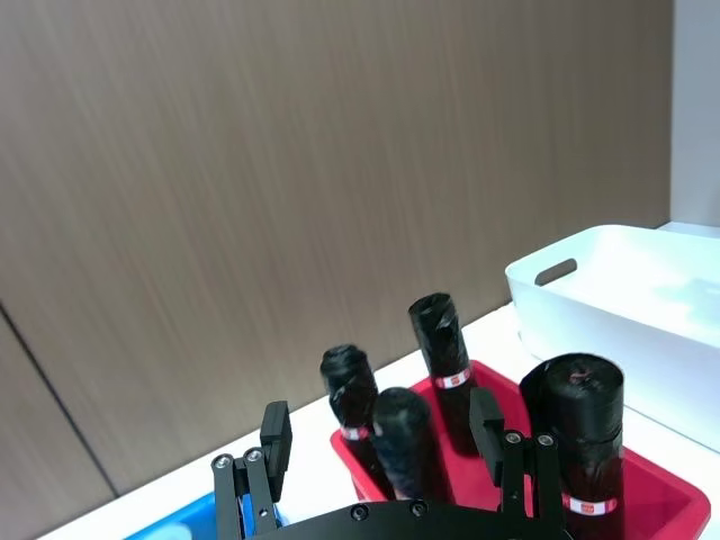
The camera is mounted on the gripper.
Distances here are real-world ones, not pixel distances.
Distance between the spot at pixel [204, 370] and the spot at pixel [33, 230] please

approximately 22.6 cm

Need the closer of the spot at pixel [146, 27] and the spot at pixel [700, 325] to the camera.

the spot at pixel [146, 27]

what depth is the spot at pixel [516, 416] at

approximately 42.0 cm

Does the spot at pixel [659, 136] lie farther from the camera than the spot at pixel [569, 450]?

yep

